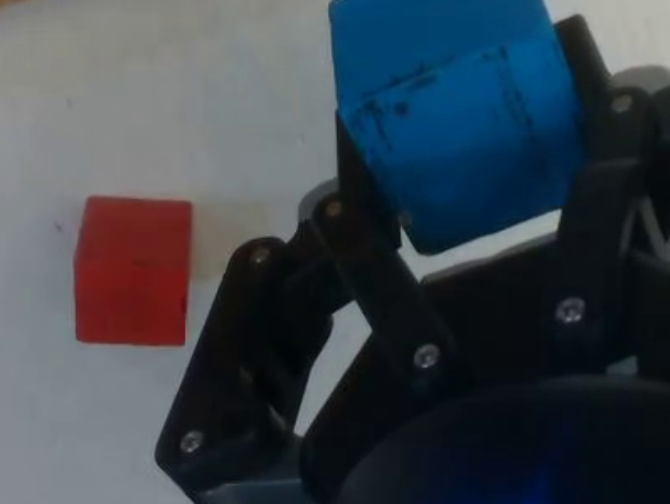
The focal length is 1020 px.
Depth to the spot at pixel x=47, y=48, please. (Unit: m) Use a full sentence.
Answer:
In this image, the depth of the spot at pixel x=47, y=48 is roughly 0.430 m.
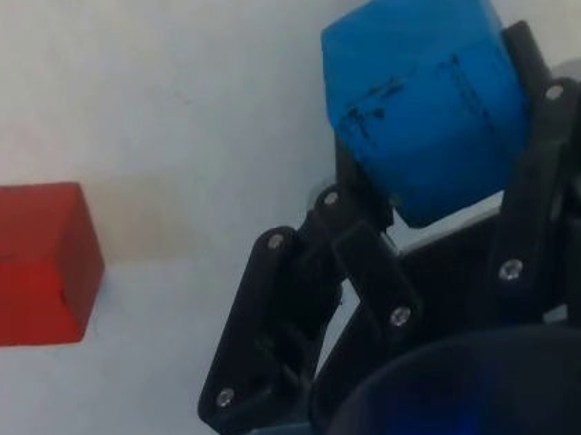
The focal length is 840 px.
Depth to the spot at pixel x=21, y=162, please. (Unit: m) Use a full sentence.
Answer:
In this image, the depth of the spot at pixel x=21, y=162 is roughly 0.358 m.
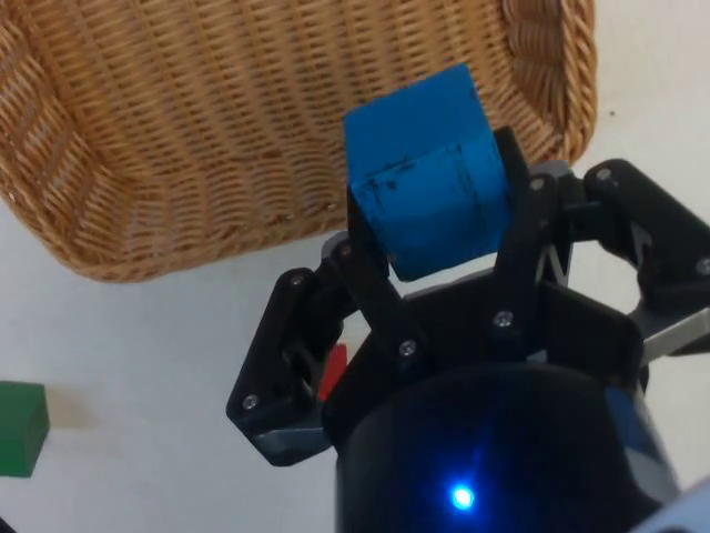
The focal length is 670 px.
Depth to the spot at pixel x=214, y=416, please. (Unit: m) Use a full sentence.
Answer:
In this image, the depth of the spot at pixel x=214, y=416 is roughly 0.538 m.
